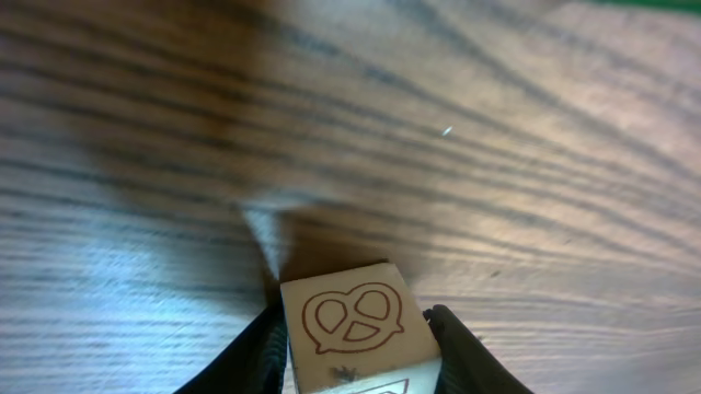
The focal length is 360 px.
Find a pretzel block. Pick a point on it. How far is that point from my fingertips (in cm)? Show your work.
Where the fingertips would meet: pixel (349, 323), depth ≈ 9.5 cm
Pretzel block: pixel (366, 351), depth ≈ 7.6 cm
Ahead = object depth − fingertip depth = 7.6 − 9.5 = -1.9 cm
Right of the fingertips ≈ 0.4 cm
Down from the fingertips ≈ -0.1 cm
Straight-line distance = √(ahead² + right² + down²) = √((-1.9)² + 0.4² + (-0.1)²) = 1.9 cm
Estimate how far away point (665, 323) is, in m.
0.191
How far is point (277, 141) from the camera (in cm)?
7.1
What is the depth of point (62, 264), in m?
0.071
